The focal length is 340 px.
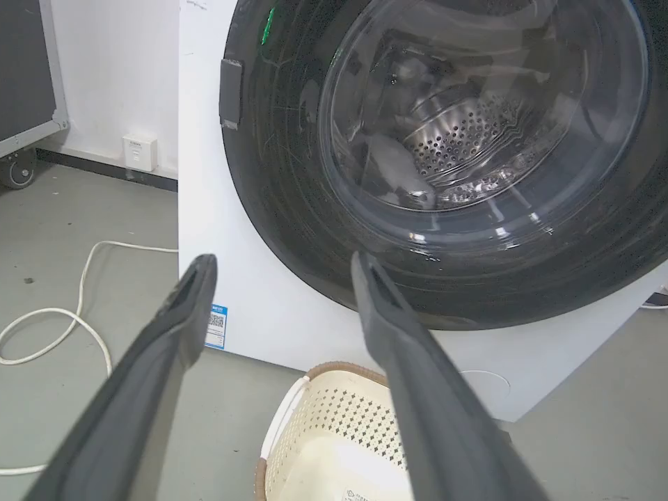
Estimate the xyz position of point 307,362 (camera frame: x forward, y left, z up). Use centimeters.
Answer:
(59.0, 4.7, -19.5)

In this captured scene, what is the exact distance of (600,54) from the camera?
0.333 metres

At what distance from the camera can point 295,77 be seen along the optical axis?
32.7 cm

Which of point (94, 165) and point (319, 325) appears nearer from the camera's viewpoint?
point (319, 325)

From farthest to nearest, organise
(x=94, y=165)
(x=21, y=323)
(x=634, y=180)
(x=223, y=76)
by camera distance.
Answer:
(x=94, y=165), (x=21, y=323), (x=634, y=180), (x=223, y=76)

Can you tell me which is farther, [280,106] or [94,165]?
[94,165]

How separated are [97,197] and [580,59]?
3.671 feet

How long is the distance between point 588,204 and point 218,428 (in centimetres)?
57.2

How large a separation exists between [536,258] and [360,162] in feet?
0.735

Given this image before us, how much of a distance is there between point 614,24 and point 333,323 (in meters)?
0.457

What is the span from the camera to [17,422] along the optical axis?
437 millimetres

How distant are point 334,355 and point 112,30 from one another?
3.211 feet

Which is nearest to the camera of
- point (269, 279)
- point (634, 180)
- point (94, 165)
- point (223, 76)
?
point (223, 76)

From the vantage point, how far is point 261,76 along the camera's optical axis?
0.312 metres

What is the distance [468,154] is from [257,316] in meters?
0.375

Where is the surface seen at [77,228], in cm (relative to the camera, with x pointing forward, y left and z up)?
(80.2, 67.0, 5.6)

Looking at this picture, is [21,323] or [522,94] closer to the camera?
[522,94]

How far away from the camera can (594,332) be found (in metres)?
0.499

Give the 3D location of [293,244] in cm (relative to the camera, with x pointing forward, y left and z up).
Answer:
(41.1, 5.0, 0.7)

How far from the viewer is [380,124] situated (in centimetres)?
40.1

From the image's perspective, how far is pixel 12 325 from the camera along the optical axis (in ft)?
1.797

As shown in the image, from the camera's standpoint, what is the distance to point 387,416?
1.667ft

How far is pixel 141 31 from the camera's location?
794mm
